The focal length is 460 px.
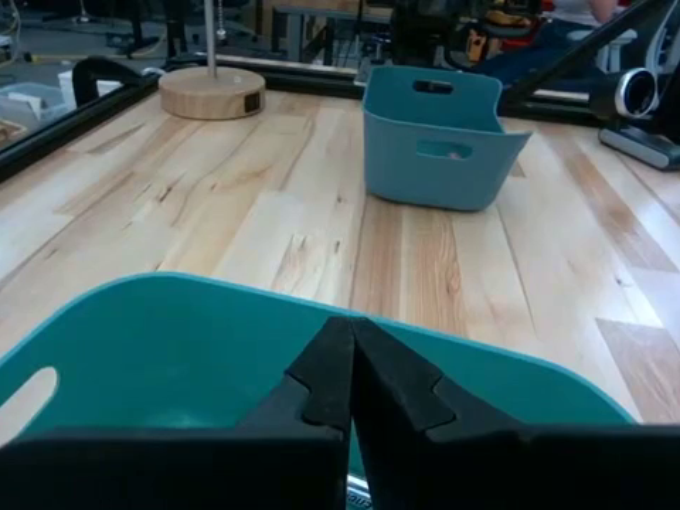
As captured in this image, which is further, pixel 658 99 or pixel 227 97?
pixel 658 99

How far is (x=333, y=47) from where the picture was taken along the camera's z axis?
3.398m

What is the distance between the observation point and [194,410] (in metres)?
0.220

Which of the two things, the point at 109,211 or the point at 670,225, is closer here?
the point at 109,211

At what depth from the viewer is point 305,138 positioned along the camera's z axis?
56.9 centimetres

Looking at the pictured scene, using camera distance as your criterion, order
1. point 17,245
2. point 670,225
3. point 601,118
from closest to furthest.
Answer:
point 17,245, point 670,225, point 601,118

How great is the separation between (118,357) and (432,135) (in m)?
0.298

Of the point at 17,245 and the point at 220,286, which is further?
the point at 17,245

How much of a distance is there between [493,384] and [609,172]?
491 millimetres

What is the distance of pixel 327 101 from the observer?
0.701 m

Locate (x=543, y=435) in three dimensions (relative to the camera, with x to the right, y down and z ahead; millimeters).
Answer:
(16, 14, 37)

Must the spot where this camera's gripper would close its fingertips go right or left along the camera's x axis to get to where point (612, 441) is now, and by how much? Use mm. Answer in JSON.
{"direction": "right", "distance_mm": 19}

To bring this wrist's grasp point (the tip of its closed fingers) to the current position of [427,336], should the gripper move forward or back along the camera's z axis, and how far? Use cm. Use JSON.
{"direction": "forward", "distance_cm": 7.0}

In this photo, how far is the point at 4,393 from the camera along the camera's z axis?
14.2cm

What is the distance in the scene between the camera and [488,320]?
31.8 cm

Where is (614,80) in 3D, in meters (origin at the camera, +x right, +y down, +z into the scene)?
(0.358, -0.229, 0.626)

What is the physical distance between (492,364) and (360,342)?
0.106 m

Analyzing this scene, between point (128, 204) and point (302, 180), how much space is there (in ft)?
0.556

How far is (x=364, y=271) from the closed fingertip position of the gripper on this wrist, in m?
0.241

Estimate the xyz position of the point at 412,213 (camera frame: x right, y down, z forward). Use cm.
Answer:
(6.7, -3.9, 43.3)

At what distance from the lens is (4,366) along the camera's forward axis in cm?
14.1

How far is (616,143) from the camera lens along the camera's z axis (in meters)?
0.629

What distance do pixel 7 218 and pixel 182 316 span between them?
0.881 ft

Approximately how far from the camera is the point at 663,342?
1.042ft

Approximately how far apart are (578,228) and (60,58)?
15.874ft

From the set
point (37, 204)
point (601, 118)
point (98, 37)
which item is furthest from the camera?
point (98, 37)

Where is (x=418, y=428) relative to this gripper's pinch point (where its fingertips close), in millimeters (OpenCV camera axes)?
(8, 2, -50)
